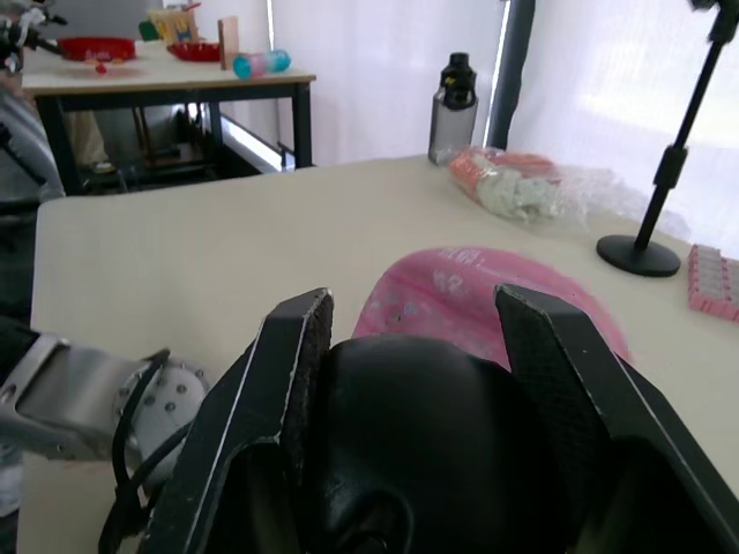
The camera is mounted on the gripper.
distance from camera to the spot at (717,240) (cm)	75.2
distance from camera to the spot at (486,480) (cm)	6.2
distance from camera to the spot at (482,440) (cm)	6.7
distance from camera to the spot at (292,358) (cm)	6.7
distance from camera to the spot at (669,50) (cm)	75.7
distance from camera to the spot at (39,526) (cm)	28.8
